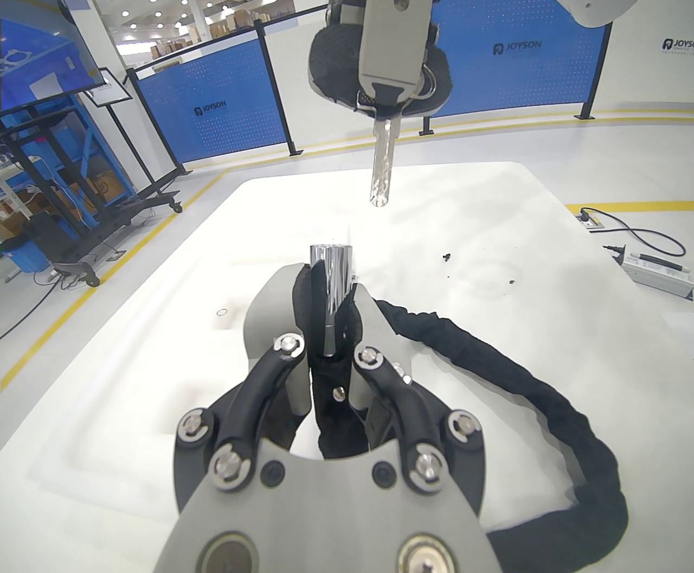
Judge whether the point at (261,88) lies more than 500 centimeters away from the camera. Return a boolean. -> false
